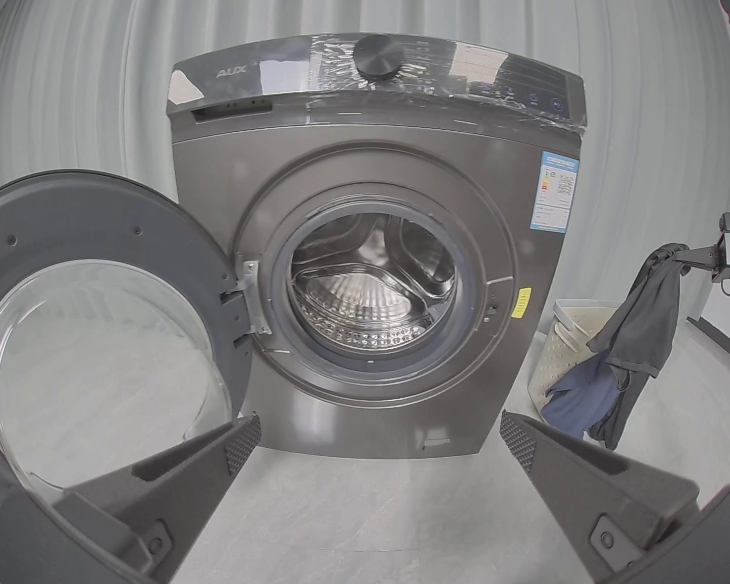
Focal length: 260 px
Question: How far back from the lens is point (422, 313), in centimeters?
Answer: 73.2

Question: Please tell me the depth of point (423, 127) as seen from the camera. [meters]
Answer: 0.273

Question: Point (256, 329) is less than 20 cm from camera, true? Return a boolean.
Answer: False

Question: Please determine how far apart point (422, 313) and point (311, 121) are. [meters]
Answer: 0.580

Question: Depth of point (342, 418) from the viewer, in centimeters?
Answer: 51.1

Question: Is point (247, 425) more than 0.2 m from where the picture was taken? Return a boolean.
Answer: False

